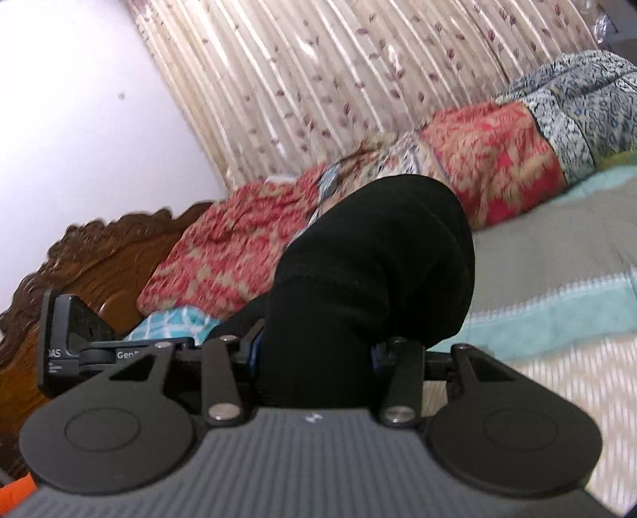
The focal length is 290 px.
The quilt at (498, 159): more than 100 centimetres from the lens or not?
No.
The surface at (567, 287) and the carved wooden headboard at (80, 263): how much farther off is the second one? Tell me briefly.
Looks like 66.4 centimetres.
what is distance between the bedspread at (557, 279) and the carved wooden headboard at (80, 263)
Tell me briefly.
roughly 135.2 centimetres
